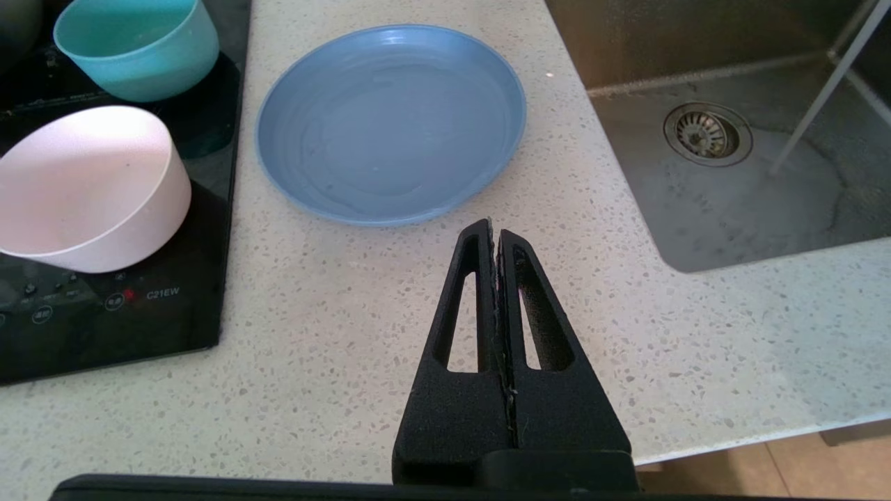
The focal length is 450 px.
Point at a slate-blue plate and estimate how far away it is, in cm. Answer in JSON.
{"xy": [390, 121], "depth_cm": 36.0}
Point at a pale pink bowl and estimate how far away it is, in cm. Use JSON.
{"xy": [86, 188], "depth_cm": 32.8}
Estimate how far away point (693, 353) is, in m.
0.262
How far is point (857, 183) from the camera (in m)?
0.573
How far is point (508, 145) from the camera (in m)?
0.323
